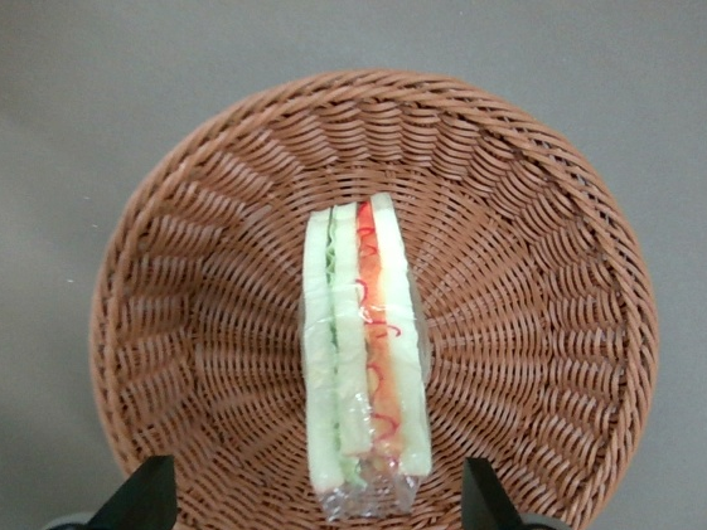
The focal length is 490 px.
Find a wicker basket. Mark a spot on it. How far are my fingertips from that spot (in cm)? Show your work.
Where the fingertips would meet: at (322, 465), depth ≈ 16.3 cm
Wicker basket: at (519, 316), depth ≈ 28.5 cm
Forward = object depth - fingertip depth = 28.5 - 16.3 = 12.2 cm
Right of the fingertips ≈ 10.6 cm
Down from the fingertips ≈ -4.8 cm
Total distance = √(forward² + right² + down²) = √(12.2² + 10.6² + (-4.8)²) = 16.9 cm
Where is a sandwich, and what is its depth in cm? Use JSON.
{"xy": [362, 354], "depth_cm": 19.6}
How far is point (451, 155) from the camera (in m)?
0.258
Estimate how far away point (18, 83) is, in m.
0.287
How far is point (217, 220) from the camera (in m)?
0.277
